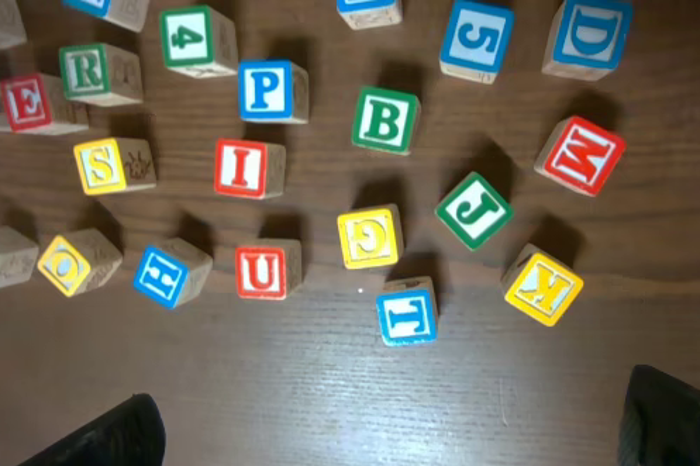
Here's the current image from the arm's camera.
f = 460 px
If fog creeps into the image from the bottom edge, which of the blue-framed block at (458, 33) or the yellow block at (542, 293) is swallowed first?
The yellow block
If someone named the wrong side of the yellow block at (542, 293) for the green-faced cube at (386, 120) from the camera's view, which side would a correction say: left or right?
Left
If the camera pans right, will the blue-framed block at (458, 33) drift toward the middle of the frame?
Yes
A robot computes the horizontal offset from the yellow block at (542, 293) to the green-faced cube at (386, 120) in image pixels, with x increasing rightward. Is that offset negative or positive?
Negative
If this photo were flipped upside down, would the yellow block at (542, 293) appear above the blue-framed block at (458, 33)?
Yes
